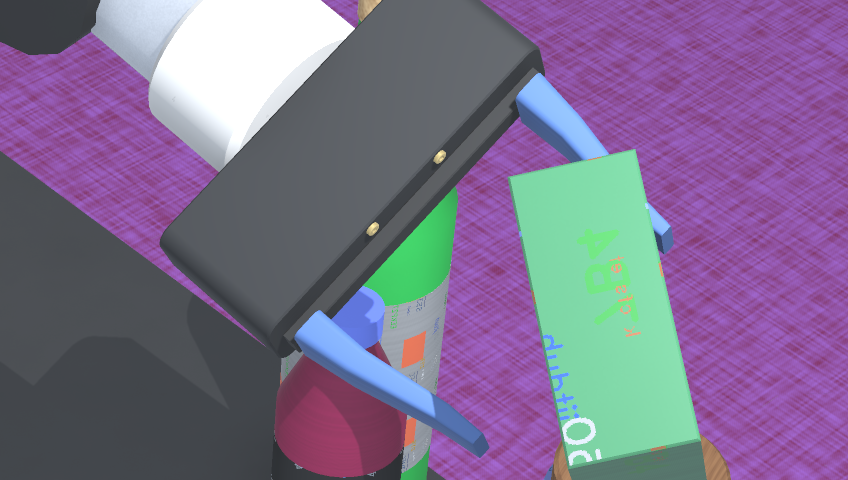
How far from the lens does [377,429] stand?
3.903ft

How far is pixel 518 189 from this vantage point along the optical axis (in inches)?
32.93

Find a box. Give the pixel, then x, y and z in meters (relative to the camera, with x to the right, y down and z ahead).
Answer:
(606,322), at (0.055, 0.025, 0.820)

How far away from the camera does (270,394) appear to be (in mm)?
1403

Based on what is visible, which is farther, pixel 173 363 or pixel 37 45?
pixel 173 363

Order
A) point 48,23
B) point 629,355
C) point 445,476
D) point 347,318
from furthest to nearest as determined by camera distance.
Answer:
point 445,476 → point 347,318 → point 48,23 → point 629,355

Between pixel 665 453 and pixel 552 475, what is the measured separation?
371 mm

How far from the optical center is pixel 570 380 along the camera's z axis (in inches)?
32.10

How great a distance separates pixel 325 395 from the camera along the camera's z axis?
118.2 cm

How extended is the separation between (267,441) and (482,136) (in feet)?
1.555

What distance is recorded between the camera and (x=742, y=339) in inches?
106.77

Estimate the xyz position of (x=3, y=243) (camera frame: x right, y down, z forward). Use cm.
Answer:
(-23.1, 0.2, 148.2)

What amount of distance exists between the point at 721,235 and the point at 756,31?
1.321 ft

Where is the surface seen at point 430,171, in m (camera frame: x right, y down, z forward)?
(0.002, -0.024, 0.928)

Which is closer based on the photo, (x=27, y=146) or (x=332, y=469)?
(x=332, y=469)

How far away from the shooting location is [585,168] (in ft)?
2.742

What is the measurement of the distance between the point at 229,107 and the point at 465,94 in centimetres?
8.1

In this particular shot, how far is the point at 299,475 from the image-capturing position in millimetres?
1204
